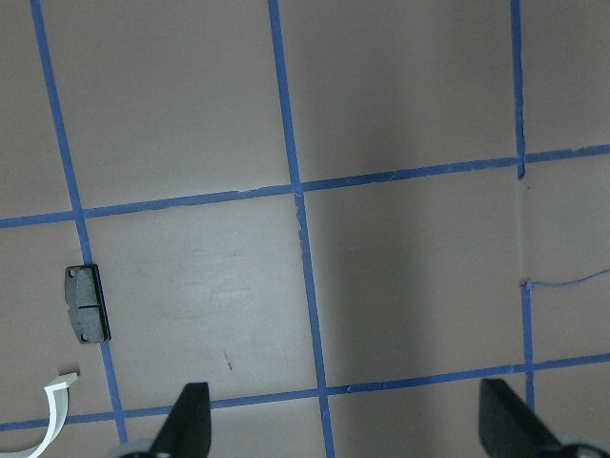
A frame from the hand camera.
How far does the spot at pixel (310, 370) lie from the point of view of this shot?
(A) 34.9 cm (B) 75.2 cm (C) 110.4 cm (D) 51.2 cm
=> (D) 51.2 cm
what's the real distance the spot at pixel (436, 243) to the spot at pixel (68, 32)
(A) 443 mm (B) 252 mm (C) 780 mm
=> (A) 443 mm
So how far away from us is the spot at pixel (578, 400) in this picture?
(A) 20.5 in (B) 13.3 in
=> (A) 20.5 in
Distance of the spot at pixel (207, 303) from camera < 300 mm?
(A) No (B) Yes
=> (A) No
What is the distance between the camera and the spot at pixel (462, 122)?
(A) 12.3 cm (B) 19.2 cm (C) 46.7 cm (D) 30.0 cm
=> (C) 46.7 cm
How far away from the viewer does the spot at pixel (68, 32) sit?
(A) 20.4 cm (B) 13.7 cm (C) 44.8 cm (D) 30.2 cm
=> (C) 44.8 cm
